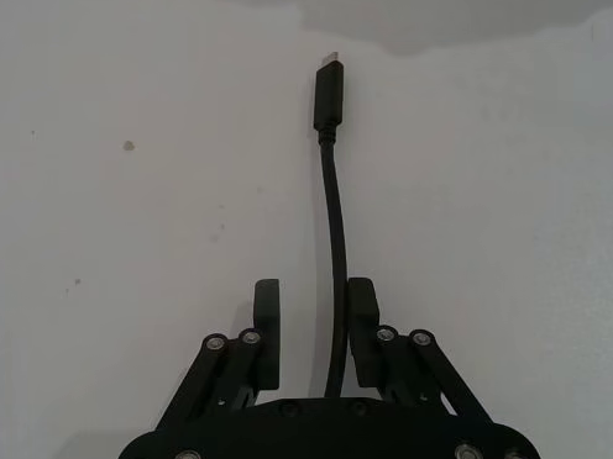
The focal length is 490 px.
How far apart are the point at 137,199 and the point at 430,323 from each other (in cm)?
12.8

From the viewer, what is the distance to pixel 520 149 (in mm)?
191

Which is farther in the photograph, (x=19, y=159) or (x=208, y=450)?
(x=19, y=159)

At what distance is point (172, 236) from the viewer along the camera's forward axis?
194mm

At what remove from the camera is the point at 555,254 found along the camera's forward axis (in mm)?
171

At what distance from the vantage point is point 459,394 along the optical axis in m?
0.125

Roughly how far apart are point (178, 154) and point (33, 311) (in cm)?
8.7

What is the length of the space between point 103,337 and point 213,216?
2.45 inches

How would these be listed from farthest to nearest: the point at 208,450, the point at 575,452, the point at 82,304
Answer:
the point at 82,304 → the point at 575,452 → the point at 208,450

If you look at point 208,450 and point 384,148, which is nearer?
point 208,450

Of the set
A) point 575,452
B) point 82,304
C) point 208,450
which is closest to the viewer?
point 208,450

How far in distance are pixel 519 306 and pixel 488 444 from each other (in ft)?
0.251

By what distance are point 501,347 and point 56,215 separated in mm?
185

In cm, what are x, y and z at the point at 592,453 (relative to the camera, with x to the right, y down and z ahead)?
(8.6, 6.8, 14.6)

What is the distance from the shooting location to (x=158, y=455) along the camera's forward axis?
0.315 feet

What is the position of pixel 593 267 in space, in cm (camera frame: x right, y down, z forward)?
(9.9, 1.3, 16.9)

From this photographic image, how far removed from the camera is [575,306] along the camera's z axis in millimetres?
164

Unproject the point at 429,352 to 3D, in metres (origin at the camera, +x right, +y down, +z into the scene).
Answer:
(0.036, 0.036, 0.140)

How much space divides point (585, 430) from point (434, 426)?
0.249 feet

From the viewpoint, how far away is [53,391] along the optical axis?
6.82 inches

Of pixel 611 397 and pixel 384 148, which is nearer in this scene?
pixel 611 397

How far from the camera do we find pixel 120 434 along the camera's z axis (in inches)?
6.41

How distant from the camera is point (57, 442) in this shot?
0.165 m
